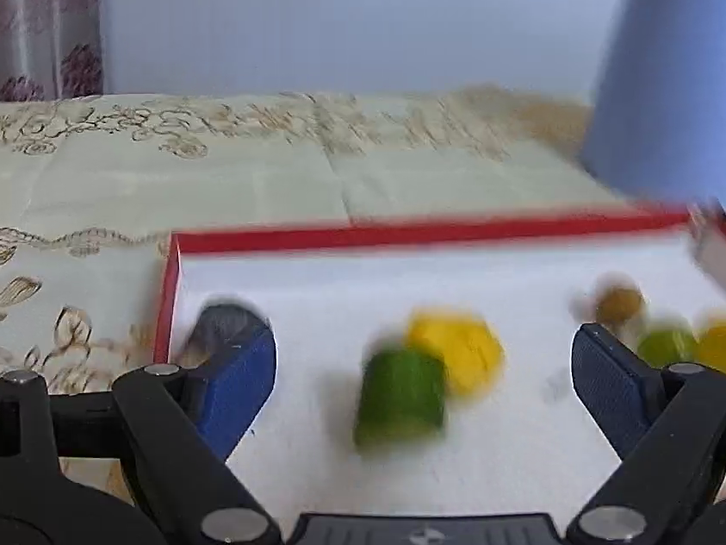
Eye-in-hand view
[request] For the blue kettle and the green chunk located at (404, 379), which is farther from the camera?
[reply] The blue kettle.
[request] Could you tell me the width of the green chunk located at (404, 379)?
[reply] 3.0 centimeters.
